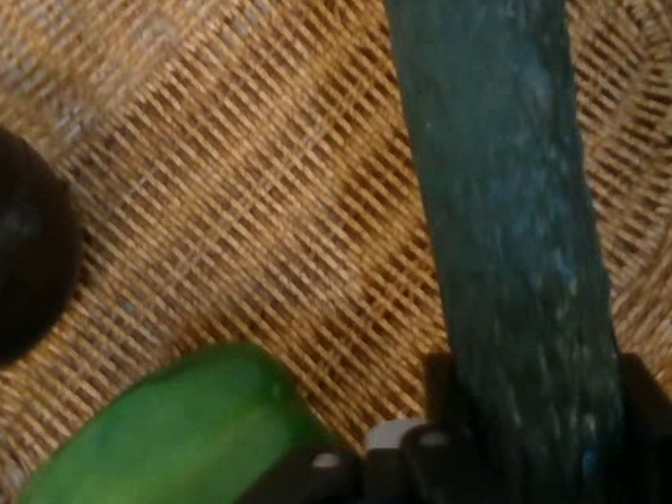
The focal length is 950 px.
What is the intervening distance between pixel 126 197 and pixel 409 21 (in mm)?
192

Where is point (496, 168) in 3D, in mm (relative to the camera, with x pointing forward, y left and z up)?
(152, -26, 13)

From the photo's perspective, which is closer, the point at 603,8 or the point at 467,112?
the point at 467,112

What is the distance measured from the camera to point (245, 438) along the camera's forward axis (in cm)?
24.3

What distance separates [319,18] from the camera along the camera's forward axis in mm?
339

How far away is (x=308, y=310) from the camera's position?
0.311 m

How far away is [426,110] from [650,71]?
18.5 centimetres

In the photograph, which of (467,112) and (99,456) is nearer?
(467,112)

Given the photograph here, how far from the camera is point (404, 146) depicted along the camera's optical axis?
1.057 ft

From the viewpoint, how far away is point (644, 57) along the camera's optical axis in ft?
1.036

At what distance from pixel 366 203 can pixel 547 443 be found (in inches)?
6.86

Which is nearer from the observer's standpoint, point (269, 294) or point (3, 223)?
point (3, 223)

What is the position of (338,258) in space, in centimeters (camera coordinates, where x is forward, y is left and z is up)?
(31.4, -0.1, -0.2)

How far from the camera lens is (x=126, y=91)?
336mm

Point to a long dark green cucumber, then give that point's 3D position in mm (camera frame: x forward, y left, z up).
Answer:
(495, 168), at (152, -26, 13)

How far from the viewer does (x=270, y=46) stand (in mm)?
338

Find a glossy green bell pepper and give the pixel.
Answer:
(164, 489)

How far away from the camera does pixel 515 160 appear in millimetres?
152

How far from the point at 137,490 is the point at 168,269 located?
0.099 metres
